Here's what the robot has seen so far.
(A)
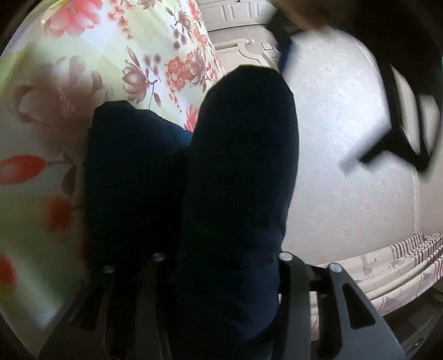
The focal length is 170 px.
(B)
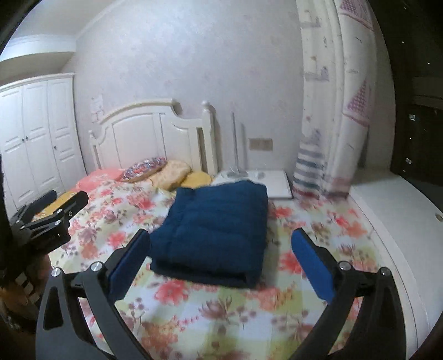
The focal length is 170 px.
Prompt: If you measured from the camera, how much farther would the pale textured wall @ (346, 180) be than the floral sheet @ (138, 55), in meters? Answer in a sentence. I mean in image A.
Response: Relative to the floral sheet @ (138, 55), the pale textured wall @ (346, 180) is further back by 1.030 m.

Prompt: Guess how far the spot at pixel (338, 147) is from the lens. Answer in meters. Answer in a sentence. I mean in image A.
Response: The camera's distance to the spot at pixel (338, 147) comes out to 1.199 m.

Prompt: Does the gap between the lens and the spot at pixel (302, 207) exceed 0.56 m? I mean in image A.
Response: Yes.

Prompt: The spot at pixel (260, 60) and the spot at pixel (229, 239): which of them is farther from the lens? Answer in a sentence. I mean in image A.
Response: Between the spot at pixel (260, 60) and the spot at pixel (229, 239), the greater distance from the camera belongs to the spot at pixel (260, 60).

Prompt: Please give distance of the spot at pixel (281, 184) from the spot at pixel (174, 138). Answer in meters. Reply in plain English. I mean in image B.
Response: Straight-line distance, the spot at pixel (281, 184) to the spot at pixel (174, 138): 0.914 m.

